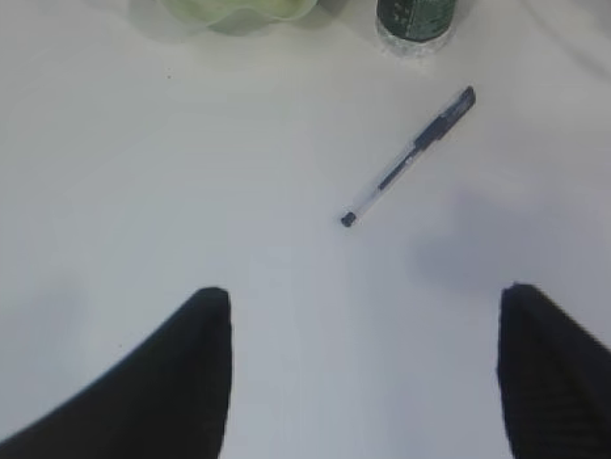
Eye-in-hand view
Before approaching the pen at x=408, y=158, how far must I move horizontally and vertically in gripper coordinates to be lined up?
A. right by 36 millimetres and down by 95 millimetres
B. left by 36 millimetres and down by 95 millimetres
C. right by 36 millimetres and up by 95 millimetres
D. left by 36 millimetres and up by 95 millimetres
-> A.
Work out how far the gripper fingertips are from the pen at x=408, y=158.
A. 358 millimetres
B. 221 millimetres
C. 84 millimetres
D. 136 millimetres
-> A.
